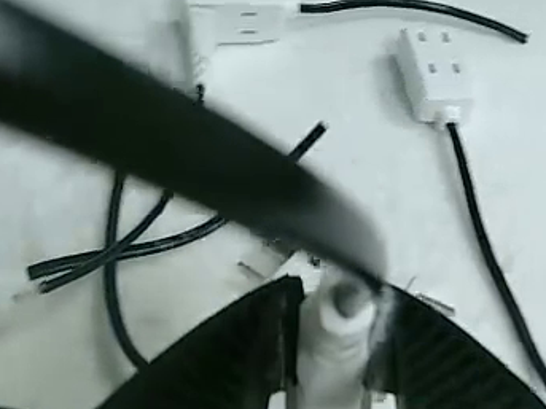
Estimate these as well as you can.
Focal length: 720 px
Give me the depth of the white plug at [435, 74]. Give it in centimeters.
32.9
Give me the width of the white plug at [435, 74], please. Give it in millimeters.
29
